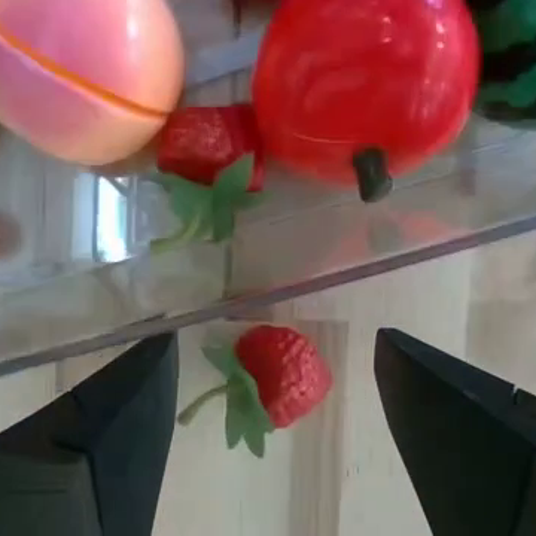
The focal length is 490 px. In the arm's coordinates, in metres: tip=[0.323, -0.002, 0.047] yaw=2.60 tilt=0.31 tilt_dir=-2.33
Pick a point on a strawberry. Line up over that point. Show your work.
Strawberry: at (277, 377)
Going straight down, the gripper lands at: (262, 311)
Error right in the image ~ 0.002 m
Error up in the image ~ -0.016 m
Image right, in the arm's axes = (cos(yaw), sin(yaw)) = (cos(2.60), sin(2.60)) = (-0.857, 0.516)
Image up, in the arm's axes = (-sin(yaw), cos(yaw)) = (-0.516, -0.857)
Move = error right * image right + error up * image up = 0.002 * (-0.857, 0.516) + (-0.016) * (-0.516, -0.857) = (0.007, 0.015) m
New position = tip + move = (0.323, -0.002) + (0.007, 0.015) = (0.330, 0.013) m
Length of the move = sqrt(0.007**2 + 0.015**2) = 0.017 m
Lined up to begin with (within 0.02 m)? 0.017 < 0.02, so yes
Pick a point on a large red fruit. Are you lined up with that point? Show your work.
Large red fruit: at (367, 78)
Going straight down, the gripper lands at: (262, 311)
Error right in the image ~ 0.017 m
Error up in the image ~ 0.061 m
Image right, in the arm's axes = (cos(yaw), sin(yaw)) = (cos(2.60), sin(2.60)) = (-0.857, 0.516)
Image up, in the arm's axes = (-sin(yaw), cos(yaw)) = (-0.516, -0.857)
Move = error right * image right + error up * image up = 0.017 * (-0.857, 0.516) + 0.061 * (-0.516, -0.857) = (-0.046, -0.044) m
New position = tip + move = (0.323, -0.002) + (-0.046, -0.044) = (0.277, -0.046) m
Length of the move = sqrt((-0.046)**2 + (-0.044)**2) = 0.064 m
Lined up (within 0.02 m)? 0.064 >= 0.02, so no
